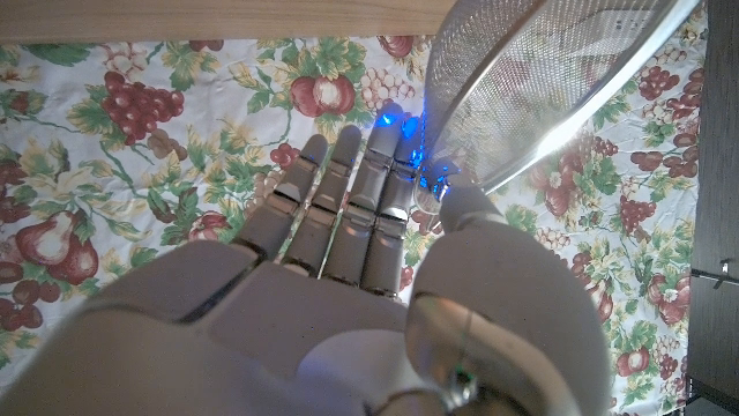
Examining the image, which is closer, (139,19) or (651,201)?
(139,19)

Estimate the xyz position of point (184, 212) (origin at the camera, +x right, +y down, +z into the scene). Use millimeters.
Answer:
(-271, -7, 368)

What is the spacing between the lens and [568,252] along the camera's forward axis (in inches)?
21.01

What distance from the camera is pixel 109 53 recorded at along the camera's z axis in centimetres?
33.0

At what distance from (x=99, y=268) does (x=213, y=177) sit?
0.611ft

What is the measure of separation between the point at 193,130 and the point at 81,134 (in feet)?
0.416

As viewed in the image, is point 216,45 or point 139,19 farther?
point 216,45

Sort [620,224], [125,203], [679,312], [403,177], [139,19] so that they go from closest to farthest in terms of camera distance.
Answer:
[403,177] < [139,19] < [125,203] < [620,224] < [679,312]

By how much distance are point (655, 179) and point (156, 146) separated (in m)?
0.945

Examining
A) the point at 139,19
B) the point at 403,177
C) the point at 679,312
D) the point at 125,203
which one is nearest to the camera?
the point at 403,177

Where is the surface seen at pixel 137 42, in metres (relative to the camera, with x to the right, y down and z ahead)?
(-0.308, -0.211, 0.337)

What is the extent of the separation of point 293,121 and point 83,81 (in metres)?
0.254

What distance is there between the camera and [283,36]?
0.371 metres

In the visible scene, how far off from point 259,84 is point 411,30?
0.248 meters

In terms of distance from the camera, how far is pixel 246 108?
0.373 m

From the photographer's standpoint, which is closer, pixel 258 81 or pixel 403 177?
pixel 403 177

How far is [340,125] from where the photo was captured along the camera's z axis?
1.331 feet

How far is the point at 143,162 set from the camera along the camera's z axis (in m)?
0.350

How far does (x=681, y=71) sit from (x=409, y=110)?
1.977ft

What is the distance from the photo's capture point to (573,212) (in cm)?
53.2

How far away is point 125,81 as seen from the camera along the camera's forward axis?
337 mm

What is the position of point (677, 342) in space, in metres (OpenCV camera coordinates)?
(0.734, 0.280, 0.627)

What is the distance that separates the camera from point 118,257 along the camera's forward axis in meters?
0.356
